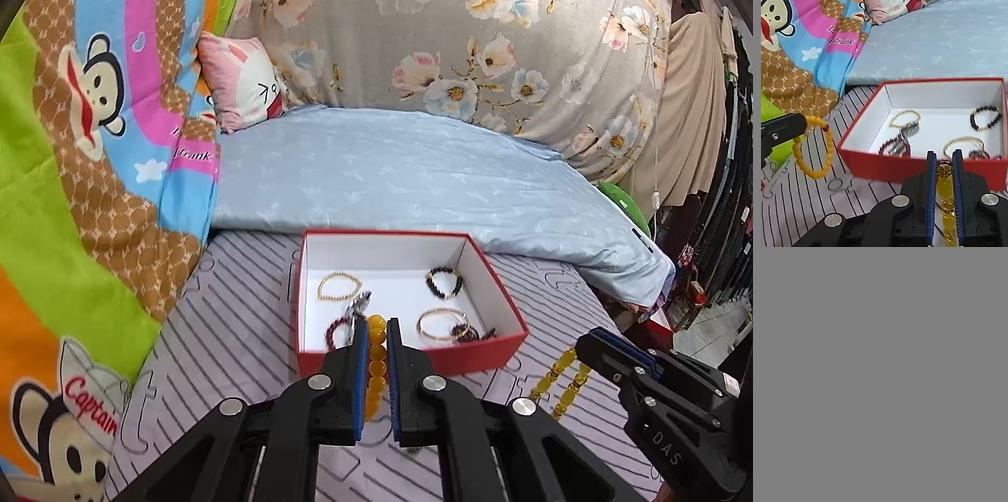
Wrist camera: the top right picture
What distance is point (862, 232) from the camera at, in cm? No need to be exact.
about 7 cm
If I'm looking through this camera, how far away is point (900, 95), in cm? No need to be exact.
about 43 cm
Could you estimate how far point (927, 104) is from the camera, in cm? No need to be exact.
about 41 cm
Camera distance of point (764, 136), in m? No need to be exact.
about 0.14 m
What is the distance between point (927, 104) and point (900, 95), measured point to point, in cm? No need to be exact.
about 6 cm
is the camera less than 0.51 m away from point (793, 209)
yep
